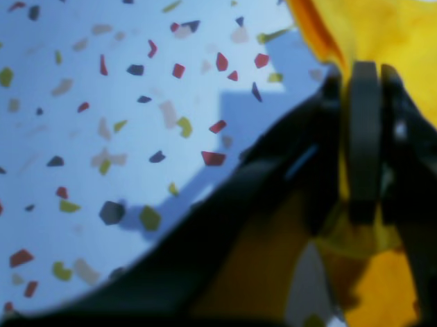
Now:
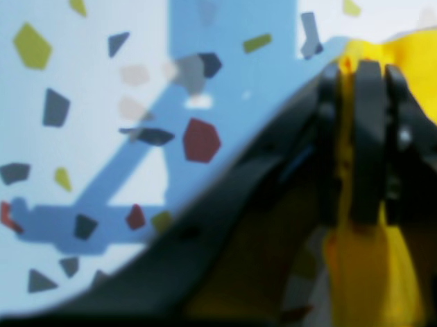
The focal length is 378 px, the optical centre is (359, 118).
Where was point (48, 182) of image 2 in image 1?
hidden
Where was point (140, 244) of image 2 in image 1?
out of view
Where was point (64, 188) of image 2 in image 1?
hidden
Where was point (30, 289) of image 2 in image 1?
out of view
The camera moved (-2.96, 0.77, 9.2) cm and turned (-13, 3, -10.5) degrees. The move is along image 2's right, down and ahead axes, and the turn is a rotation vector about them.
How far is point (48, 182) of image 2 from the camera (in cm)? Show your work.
Same point in image 1: hidden, so can't triangulate
Estimated depth ≈ 12.5 cm
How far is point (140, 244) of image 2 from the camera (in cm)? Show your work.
Same point in image 1: out of view, so can't triangulate
Estimated depth ≈ 12.5 cm
